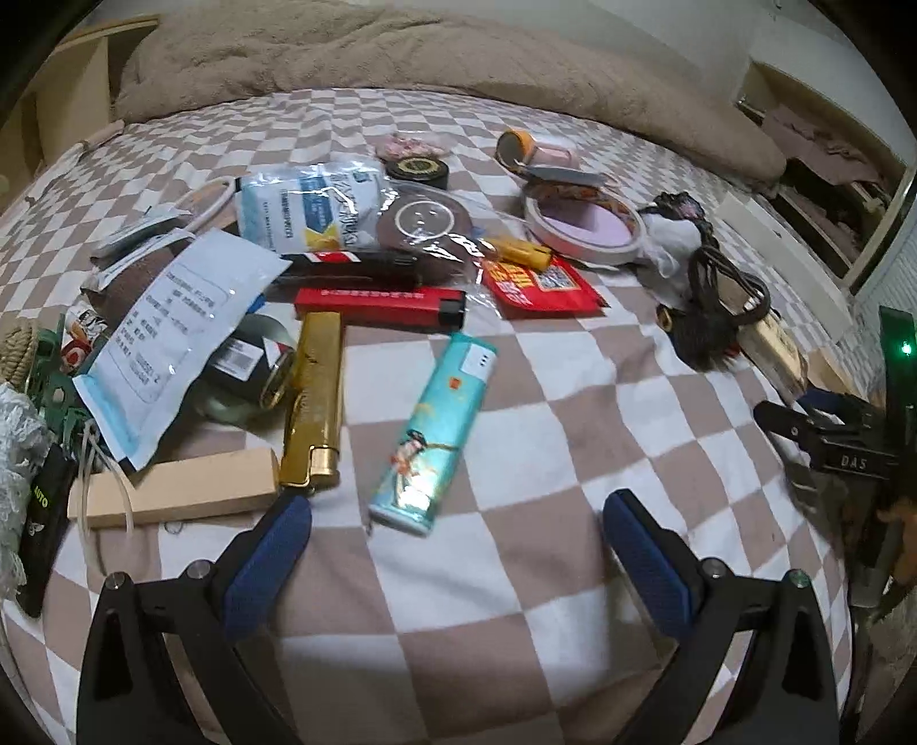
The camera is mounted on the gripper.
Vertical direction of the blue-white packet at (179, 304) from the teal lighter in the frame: up
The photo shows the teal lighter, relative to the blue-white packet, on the right.
